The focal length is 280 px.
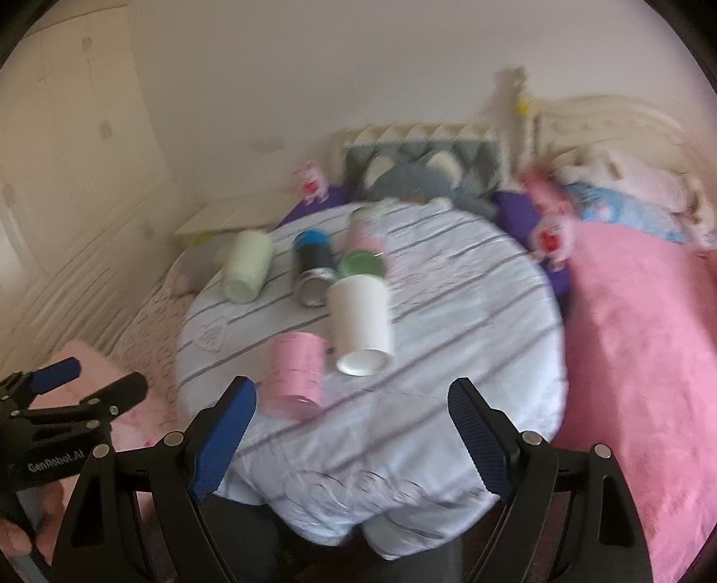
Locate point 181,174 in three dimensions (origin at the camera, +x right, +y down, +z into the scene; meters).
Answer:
(-1.275, -0.874, 1.644)

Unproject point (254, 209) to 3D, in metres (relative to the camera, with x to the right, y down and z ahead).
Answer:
(-0.567, -0.457, 1.449)

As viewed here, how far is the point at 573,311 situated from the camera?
0.538 m

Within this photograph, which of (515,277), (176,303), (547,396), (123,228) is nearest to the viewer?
(547,396)

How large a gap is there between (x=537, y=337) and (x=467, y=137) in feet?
3.244

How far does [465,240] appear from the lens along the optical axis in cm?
44.9

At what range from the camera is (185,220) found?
1.893m

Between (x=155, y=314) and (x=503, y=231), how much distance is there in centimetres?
154.2

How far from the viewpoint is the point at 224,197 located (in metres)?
1.702

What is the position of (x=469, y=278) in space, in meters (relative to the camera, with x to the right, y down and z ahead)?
(0.154, -0.020, 0.374)

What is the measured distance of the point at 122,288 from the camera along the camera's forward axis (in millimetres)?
1387

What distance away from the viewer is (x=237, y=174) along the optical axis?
1.559 meters

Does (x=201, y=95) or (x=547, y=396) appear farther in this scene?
(x=201, y=95)

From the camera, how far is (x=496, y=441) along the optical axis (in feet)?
0.228

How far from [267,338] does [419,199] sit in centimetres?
80.6

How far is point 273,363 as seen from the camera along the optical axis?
0.247 metres

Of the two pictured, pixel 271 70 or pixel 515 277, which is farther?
pixel 271 70

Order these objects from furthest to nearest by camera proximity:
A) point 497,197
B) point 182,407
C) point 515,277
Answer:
point 497,197 → point 515,277 → point 182,407

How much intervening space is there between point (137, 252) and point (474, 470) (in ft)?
6.926

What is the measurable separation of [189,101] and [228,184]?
0.667m

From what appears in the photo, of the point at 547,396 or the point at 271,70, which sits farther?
the point at 271,70

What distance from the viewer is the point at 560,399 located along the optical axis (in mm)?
281

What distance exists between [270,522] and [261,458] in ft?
0.842
